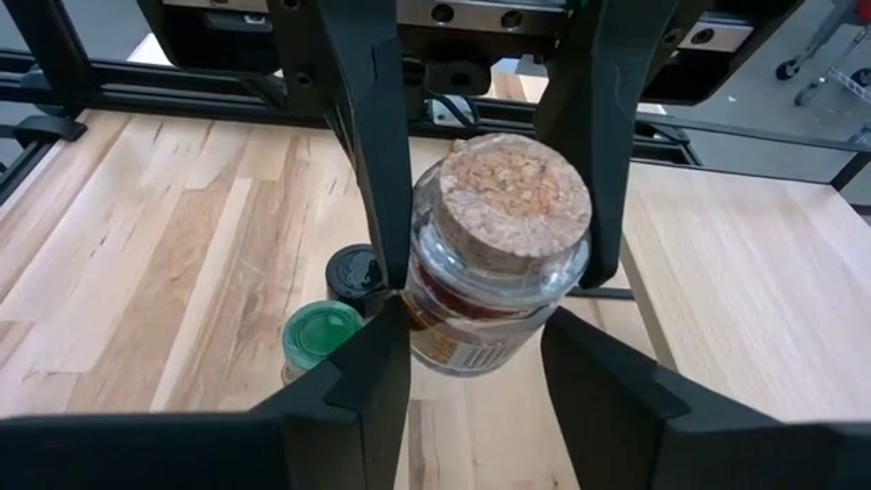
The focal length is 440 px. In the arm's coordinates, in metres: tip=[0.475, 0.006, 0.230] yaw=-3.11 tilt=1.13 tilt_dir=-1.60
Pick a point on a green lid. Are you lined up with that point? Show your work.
Green lid: pixel (324, 321)
Spot straight below the gripper: (479, 324)
Offset right in the image ≈ -0.059 m
Offset up in the image ≈ 0.078 m
Image right, in the arm's axes = (cos(yaw), sin(yaw)) = (cos(-3.11), sin(-3.11)) = (-1.000, -0.032)
Image up, in the arm's axes = (-sin(yaw), cos(yaw)) = (0.032, -1.000)
Move = offset right * image right + offset up * image up = -0.059 * (-1.000, -0.032) + 0.078 * (0.032, -1.000) = (0.061, -0.076) m
New position = tip + move = (0.475, 0.006) + (0.061, -0.076) = (0.536, -0.070) m
Length of the move = sqrt(0.061^2 + (-0.076)^2) = 0.097 m
Lined up (within 0.02 m)? 0.097 >= 0.02, so no
